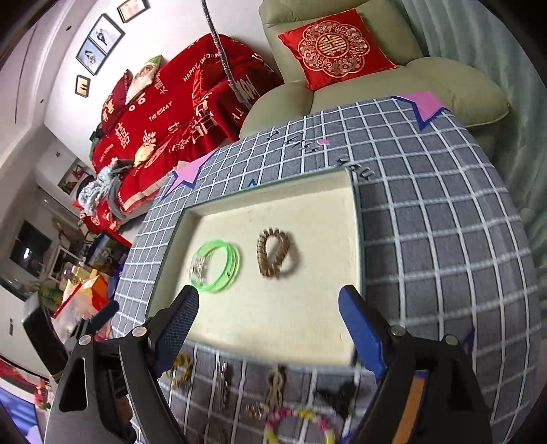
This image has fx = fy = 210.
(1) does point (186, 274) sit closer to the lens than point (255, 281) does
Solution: nope
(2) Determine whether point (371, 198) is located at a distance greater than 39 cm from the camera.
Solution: nope
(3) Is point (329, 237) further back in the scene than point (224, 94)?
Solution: nope
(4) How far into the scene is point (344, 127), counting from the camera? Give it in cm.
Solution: The depth is 32.0 cm.
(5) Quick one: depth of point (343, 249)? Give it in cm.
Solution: I'd say 21.4 cm.
